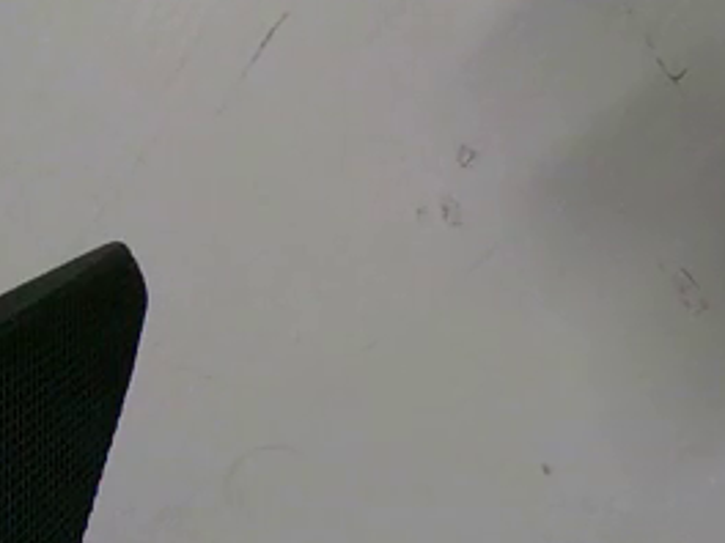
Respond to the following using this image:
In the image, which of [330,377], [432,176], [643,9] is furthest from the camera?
[330,377]

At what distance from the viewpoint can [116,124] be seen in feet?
0.917

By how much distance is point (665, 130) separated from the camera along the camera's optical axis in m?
0.193

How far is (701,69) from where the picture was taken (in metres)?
0.183

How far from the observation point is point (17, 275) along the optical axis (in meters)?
0.340

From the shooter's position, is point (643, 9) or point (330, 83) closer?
point (643, 9)

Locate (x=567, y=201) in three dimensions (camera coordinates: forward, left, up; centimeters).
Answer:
(21.4, -4.1, 1.4)

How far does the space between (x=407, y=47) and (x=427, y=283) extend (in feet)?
0.188

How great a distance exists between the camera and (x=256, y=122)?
0.824ft

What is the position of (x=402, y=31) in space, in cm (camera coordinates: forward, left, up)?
(21.5, -0.8, 4.9)

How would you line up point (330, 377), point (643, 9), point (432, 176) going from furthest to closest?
point (330, 377) > point (432, 176) > point (643, 9)

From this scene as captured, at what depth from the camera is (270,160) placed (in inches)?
10.06

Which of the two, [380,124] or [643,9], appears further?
[380,124]

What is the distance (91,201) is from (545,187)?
140 millimetres

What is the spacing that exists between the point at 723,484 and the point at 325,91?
121mm

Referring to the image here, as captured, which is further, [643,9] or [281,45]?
[281,45]

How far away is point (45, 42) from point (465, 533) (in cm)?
16.5

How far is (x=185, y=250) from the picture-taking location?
29.0 centimetres

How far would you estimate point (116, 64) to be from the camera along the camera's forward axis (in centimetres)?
26.8

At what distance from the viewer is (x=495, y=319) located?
0.241m

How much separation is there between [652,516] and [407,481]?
2.68 inches

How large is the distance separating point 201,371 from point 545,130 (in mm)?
143

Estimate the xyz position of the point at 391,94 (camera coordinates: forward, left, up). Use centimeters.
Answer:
(22.5, -0.6, 3.7)
